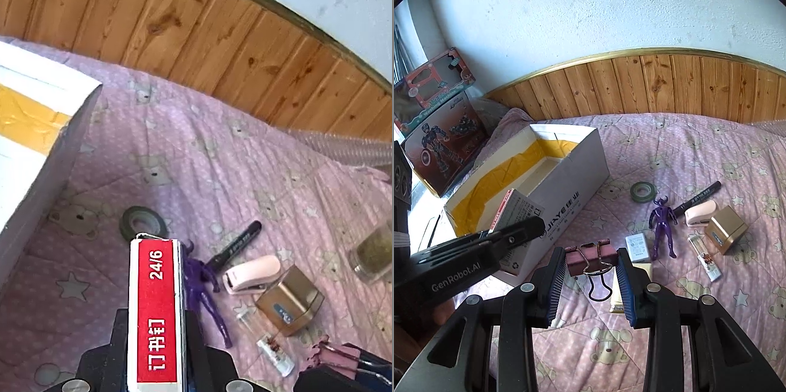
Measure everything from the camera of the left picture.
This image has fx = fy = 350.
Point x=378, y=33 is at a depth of 0.590 m.
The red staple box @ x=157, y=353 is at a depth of 0.080 m.
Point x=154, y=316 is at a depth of 0.086 m.
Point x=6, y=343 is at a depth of 0.212 m.
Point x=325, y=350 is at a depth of 0.135 m.
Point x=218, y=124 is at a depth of 0.603 m.
